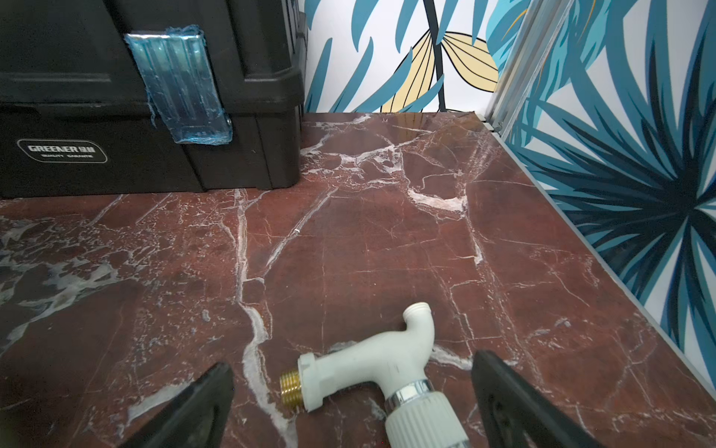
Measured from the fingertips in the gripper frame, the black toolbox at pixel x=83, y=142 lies 0.226 metres left, 0.048 metres up and 0.150 metres forward.
